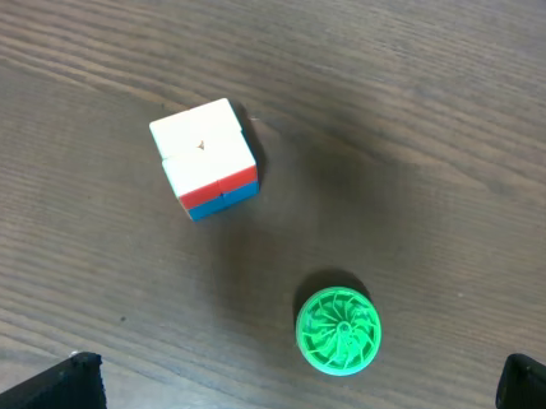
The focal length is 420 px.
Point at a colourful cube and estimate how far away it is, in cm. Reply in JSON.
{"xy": [208, 161], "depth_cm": 23.7}
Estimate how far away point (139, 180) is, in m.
0.284
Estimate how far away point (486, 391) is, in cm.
27.0
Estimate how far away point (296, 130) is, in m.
0.306
